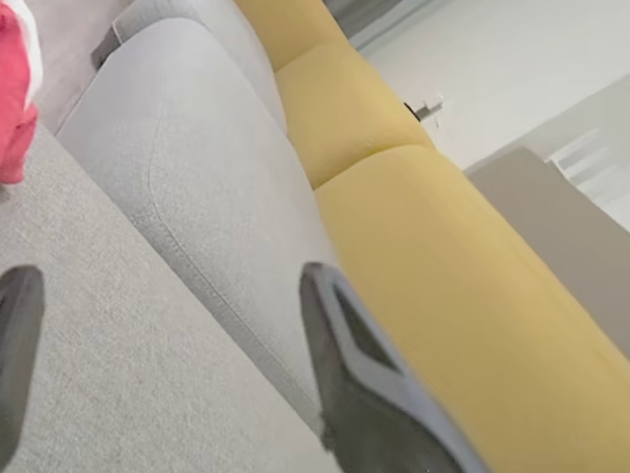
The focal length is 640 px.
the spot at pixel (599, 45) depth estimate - 7.4 feet
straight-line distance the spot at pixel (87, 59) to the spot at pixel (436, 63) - 5.3 feet
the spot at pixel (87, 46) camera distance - 5.9 feet
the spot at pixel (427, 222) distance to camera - 4.7 feet
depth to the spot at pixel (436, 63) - 9.4 feet
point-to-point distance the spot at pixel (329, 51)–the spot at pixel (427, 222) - 4.9 feet
